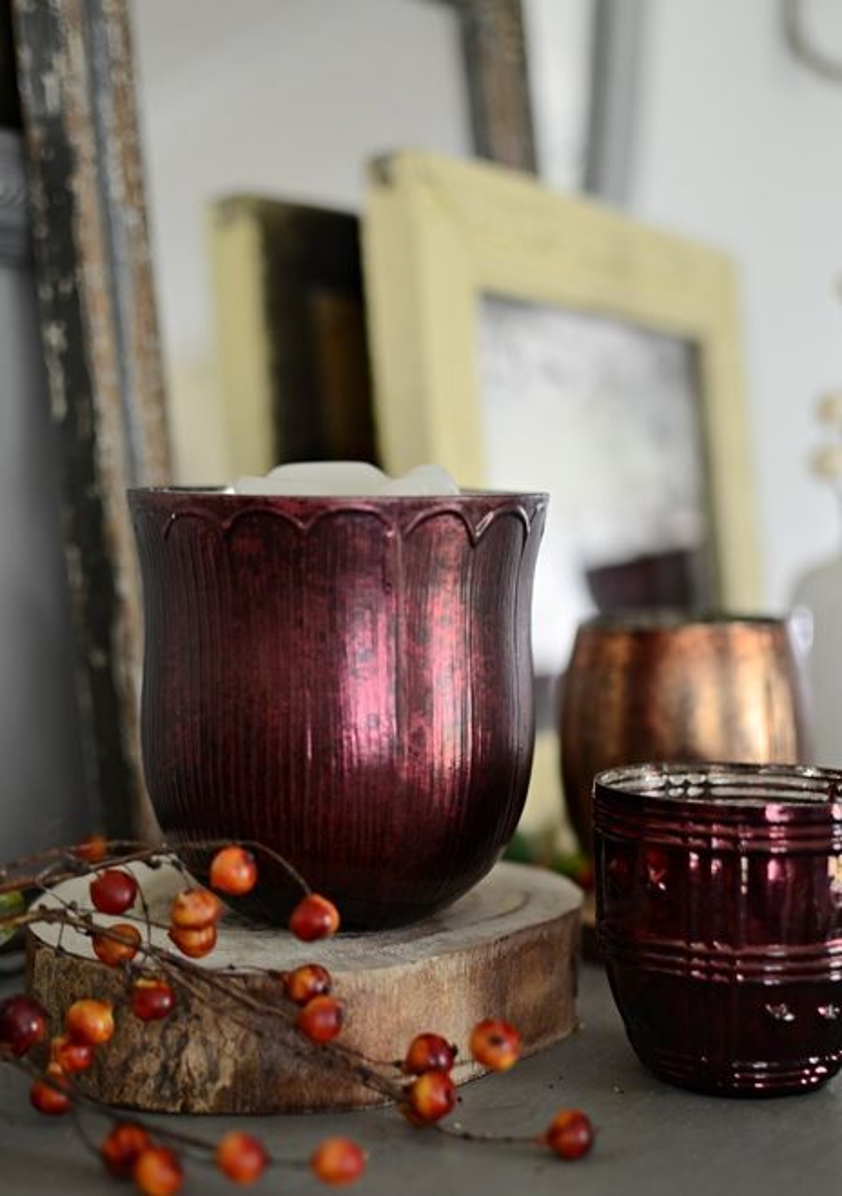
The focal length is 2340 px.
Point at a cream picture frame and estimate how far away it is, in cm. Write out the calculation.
Pixel: (565, 271)
Endpoints: (440, 156), (728, 608)
Size in the image = sqrt((728 - 440)^2 + (608 - 156)^2) = 536 px
Real size ≈ 18.8 cm
Distance from the camera = focal length * real size / size in the image = 2340 * 18.8 / 536 = 82.1 cm
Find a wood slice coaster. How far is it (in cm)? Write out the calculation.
Pixel: (371, 990)
Endpoints: (55, 1028), (572, 957)
Size in the image = sqrt((572 - 55)^2 + (1028 - 957)^2) = 522 px
Real size ≈ 12.1 cm
Distance from the camera = focal length * real size / size in the image = 2340 * 12.1 / 522 = 54.2 cm
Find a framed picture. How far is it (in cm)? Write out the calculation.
Pixel: (565, 382)
Endpoints: (401, 153), (717, 605)
Size in the image = sqrt((717 - 401)^2 + (605 - 153)^2) = 552 px
Real size ≈ 20.5 cm
Distance from the camera = focal length * real size / size in the image = 2340 * 20.5 / 552 = 86.9 cm
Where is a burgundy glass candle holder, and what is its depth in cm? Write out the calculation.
Pixel: (340, 686)
Endpoints: (231, 494), (456, 897)
Size in the image = sqrt((456 - 231)^2 + (897 - 494)^2) = 462 px
Real size ≈ 10.7 cm
Distance from the camera = focal length * real size / size in the image = 2340 * 10.7 / 462 = 54.2 cm
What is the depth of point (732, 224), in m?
1.120
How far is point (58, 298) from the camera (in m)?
0.690
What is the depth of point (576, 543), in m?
0.866
